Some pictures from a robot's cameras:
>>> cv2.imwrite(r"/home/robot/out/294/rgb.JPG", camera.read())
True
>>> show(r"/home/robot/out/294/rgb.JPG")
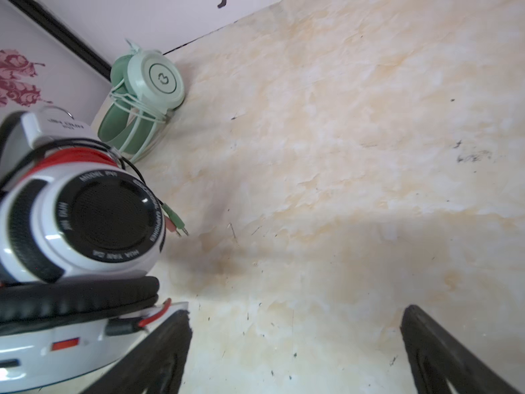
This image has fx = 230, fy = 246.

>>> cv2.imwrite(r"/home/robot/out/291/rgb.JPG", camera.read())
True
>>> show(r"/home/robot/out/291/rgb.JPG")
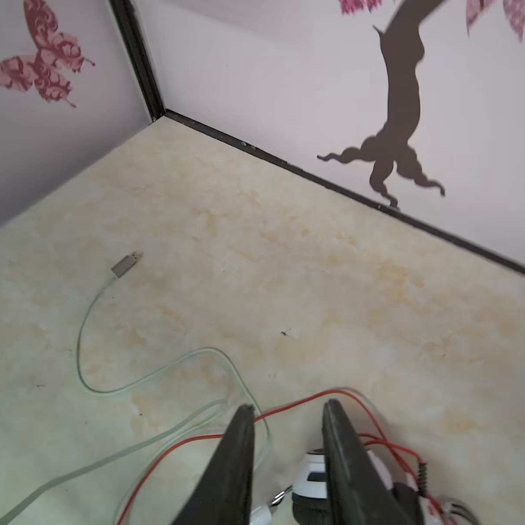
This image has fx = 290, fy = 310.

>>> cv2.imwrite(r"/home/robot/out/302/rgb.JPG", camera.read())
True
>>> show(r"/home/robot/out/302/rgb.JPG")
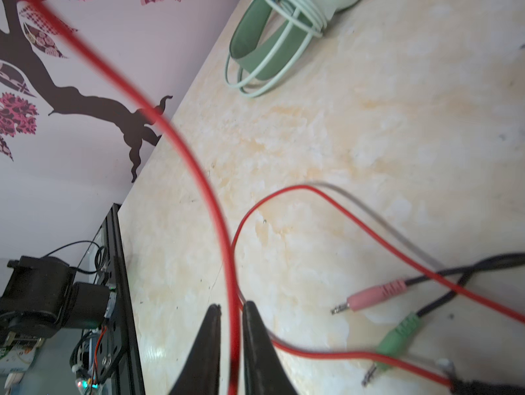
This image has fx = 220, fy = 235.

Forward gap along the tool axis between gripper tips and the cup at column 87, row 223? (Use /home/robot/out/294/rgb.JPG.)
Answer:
~0.065 m
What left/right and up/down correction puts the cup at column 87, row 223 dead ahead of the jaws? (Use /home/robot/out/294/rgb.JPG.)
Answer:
Left 0.137 m / up 0.002 m
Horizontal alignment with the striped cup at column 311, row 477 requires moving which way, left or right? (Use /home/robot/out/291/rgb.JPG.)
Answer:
Right
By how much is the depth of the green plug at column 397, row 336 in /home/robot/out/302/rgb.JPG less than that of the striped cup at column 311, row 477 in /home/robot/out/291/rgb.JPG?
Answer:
0.148 m
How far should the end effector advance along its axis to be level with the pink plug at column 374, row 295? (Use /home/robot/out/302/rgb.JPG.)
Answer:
~0.032 m
